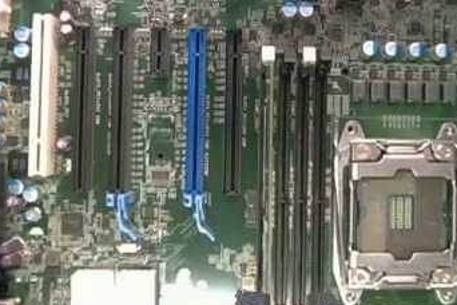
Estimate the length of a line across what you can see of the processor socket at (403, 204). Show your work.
Physical size: about 8.3 cm
Opposite edges: (403, 141), (403, 288)
Apparent size = 288 - 141 = 147 px
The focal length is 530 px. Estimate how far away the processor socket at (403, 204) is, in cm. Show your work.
Depth = focal length * physical size / apparent size = 530 * 8.3 / 147 = 29.9 cm
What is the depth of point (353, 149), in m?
0.30
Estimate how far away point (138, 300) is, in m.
0.28
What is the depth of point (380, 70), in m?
0.30
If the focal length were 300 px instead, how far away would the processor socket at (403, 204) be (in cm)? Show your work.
Depth = focal length * physical size / apparent size = 300 * 8.3 / 147 = 16.9 cm
